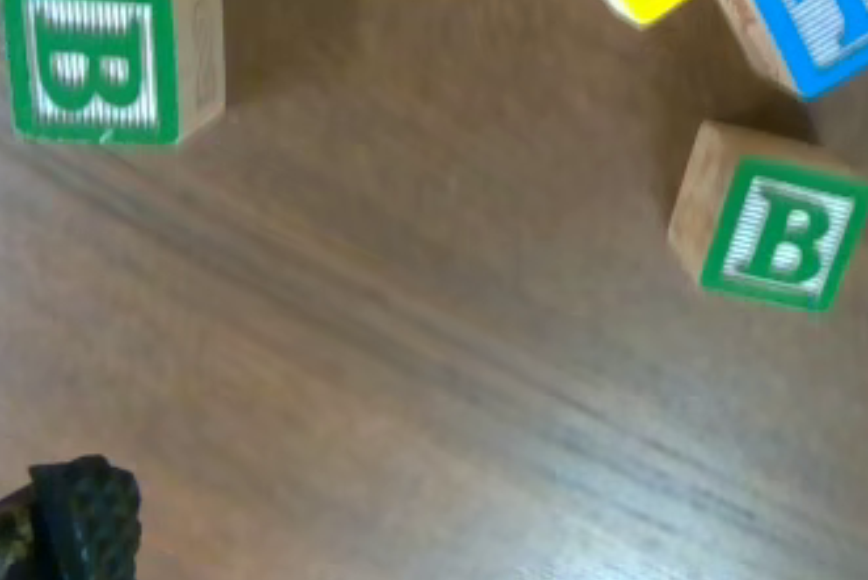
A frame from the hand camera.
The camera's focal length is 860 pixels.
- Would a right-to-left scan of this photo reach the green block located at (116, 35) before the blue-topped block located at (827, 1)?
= no
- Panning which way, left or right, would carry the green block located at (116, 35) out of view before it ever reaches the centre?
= right
